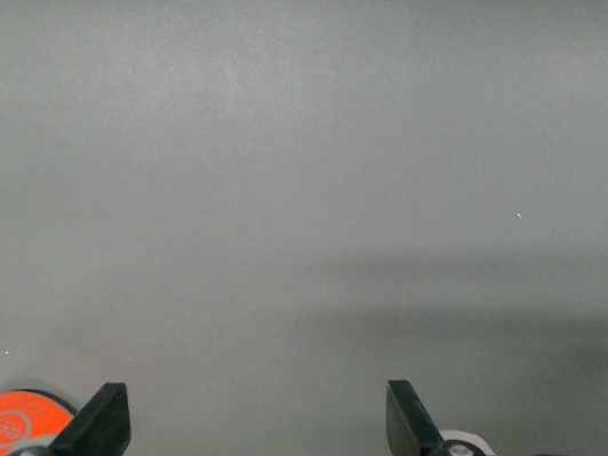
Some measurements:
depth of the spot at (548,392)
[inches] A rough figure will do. Looks like 24 inches.
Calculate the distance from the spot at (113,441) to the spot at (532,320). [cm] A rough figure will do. About 57 centimetres apart.
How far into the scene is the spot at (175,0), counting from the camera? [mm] The camera is 523 millimetres from the spot at (175,0).
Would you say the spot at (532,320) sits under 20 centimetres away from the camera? No.
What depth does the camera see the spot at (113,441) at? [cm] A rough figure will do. Roughly 14 centimetres.
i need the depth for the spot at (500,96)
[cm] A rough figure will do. Around 53 centimetres.
